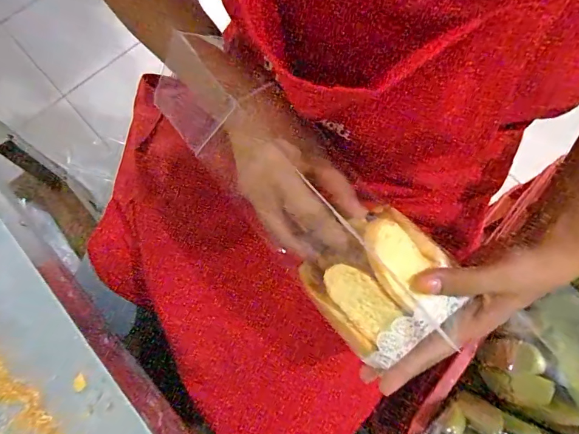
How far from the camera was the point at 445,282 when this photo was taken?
0.912 ft

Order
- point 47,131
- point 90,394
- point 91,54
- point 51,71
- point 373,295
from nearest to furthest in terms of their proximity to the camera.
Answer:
point 373,295, point 90,394, point 47,131, point 51,71, point 91,54

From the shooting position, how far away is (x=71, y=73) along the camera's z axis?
1.22m

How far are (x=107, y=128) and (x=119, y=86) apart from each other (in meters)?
0.18

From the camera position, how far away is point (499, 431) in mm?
413

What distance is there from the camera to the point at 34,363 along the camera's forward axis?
1.075ft

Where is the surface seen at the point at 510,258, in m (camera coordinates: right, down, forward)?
(0.154, 0.029, 0.285)

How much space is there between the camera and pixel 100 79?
48.61 inches

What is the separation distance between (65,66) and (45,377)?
4.015ft

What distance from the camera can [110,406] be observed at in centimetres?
31.9

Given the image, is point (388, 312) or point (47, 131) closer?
point (388, 312)

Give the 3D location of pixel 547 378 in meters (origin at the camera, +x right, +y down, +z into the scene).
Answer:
(0.258, 0.164, 0.413)

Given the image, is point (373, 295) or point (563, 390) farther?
point (563, 390)

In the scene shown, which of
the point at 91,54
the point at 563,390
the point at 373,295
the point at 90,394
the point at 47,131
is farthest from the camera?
the point at 91,54

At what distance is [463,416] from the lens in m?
0.43

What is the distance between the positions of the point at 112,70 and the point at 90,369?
1.21 m

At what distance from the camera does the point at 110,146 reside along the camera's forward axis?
45.53 inches

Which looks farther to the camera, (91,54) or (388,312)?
(91,54)

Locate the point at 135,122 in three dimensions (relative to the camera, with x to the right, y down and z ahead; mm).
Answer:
(-186, -113, 440)

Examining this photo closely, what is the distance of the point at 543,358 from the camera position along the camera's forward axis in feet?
1.38

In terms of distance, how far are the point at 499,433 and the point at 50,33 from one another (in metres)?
1.55

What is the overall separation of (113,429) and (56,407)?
0.173 ft

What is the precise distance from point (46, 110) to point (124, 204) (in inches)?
36.92
